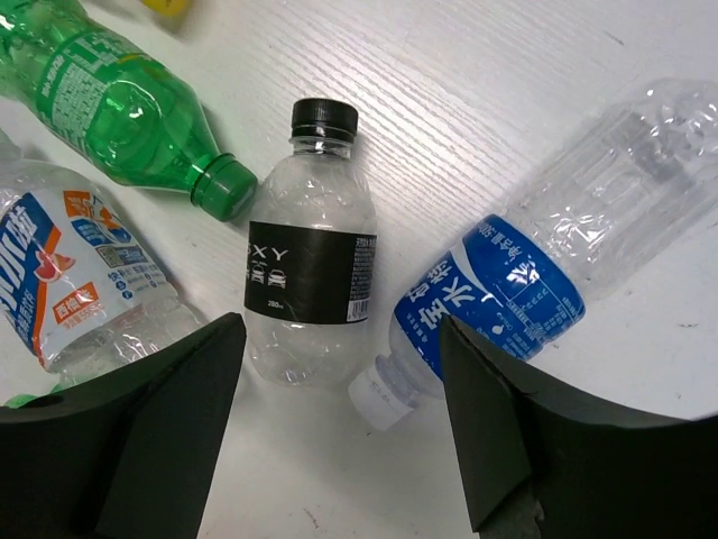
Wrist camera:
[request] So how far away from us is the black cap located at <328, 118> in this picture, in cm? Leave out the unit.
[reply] 20.2
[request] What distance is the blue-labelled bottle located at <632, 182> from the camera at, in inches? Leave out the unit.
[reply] 9.2
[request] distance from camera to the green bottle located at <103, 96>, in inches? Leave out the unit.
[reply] 7.7
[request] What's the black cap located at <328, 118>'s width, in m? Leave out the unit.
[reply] 0.017
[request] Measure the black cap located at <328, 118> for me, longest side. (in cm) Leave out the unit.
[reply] 3.0
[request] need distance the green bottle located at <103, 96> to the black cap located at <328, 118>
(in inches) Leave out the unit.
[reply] 4.0
